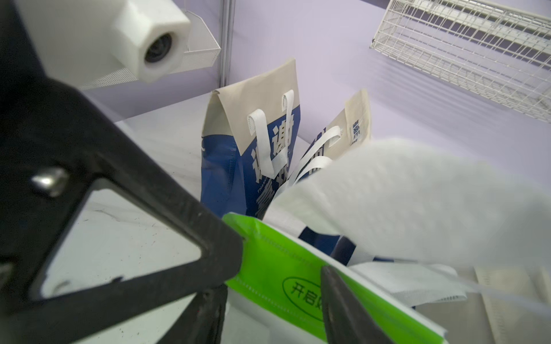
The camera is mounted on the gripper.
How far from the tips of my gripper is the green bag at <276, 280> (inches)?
Approx. 0.1 inches.

